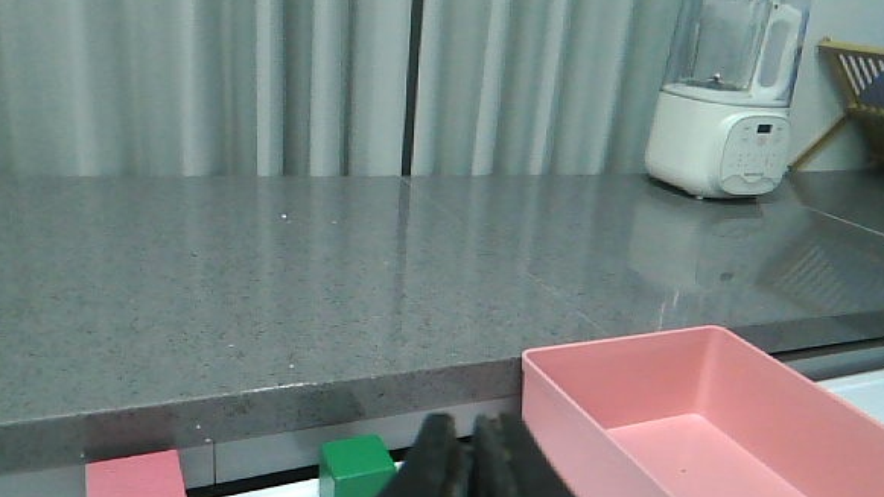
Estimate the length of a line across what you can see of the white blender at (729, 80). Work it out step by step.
Actual size ~ 21.6 cm
Opposite edges: (665, 71), (791, 89)
Size in pixels = sqrt((791 - 665)**2 + (89 - 71)**2) = 127 px
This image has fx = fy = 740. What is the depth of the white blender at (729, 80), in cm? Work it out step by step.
Depth = focal length * actual size / size in pixels = 740 * 21.6 / 127 = 125.9 cm
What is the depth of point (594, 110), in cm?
137.1
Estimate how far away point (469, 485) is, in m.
0.113
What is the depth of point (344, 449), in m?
0.590
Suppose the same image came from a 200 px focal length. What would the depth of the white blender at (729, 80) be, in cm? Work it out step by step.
Depth = focal length * actual size / size in pixels = 200 * 21.6 / 127 = 34.0 cm
